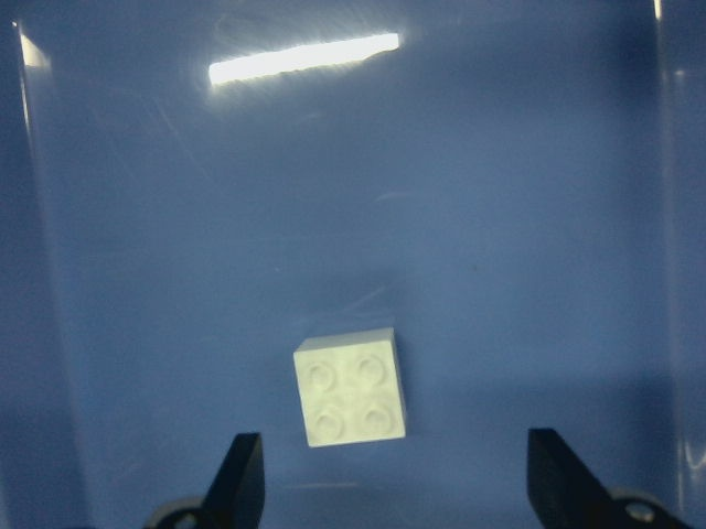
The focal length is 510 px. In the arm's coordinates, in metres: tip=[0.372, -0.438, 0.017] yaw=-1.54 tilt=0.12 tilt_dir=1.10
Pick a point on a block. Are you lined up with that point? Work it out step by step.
Block: at (346, 371)
Where the gripper would land: (393, 447)
Error right in the picture ≈ -0.013 m
Error up in the picture ≈ 0.024 m
Picture right, in the arm's axes = (cos(yaw), sin(yaw)) = (cos(-1.54), sin(-1.54)) = (0.031, -1.000)
Picture up, in the arm's axes = (-sin(yaw), cos(yaw)) = (1.000, 0.031)
Move = error right × picture right + error up × picture up = -0.013 × (0.031, -1.000) + 0.024 × (1.000, 0.031) = (0.024, 0.014) m
Target = tip + move = (0.372, -0.438) + (0.024, 0.014) = (0.396, -0.424) m
Length of the move = √(0.024² + 0.014²) = 0.028 m
Lined up (within 0.02 m)? 0.028 ≥ 0.02, so no
